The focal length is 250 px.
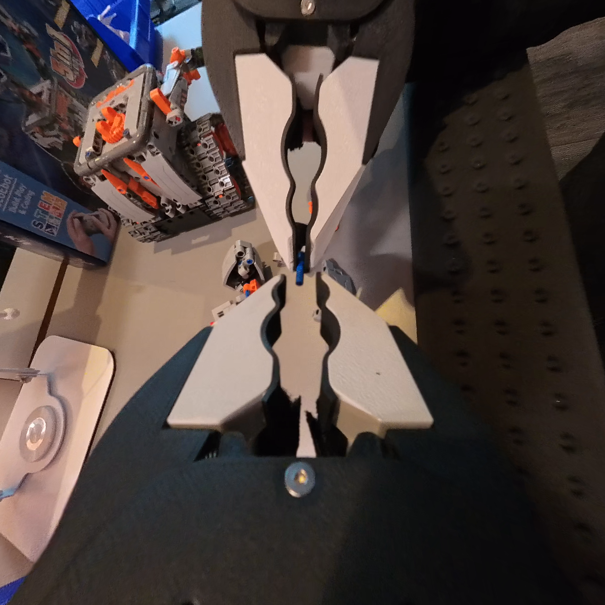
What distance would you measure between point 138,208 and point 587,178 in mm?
384

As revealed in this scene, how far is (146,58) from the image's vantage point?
0.431 meters

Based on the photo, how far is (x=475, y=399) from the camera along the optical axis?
0.162m

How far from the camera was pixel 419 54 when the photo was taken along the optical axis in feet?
0.689

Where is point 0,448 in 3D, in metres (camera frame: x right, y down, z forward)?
(-0.397, 0.191, 0.333)

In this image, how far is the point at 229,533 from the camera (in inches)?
1.67

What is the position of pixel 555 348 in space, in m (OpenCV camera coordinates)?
(0.155, 0.028, 0.155)

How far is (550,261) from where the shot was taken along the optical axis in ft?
0.551

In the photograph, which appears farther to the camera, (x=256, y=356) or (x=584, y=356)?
(x=584, y=356)

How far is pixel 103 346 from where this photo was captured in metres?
0.324

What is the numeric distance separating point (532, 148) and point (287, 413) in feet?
0.928

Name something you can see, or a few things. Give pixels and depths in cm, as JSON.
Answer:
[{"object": "blue pin", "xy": [299, 273], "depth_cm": 15.0}]

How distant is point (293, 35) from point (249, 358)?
0.142m

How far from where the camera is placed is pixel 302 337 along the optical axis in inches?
9.26

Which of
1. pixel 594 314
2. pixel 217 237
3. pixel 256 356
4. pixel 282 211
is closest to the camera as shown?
pixel 256 356

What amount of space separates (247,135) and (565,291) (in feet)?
0.690

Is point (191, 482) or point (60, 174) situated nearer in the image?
point (191, 482)

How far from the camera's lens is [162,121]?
22.7 cm
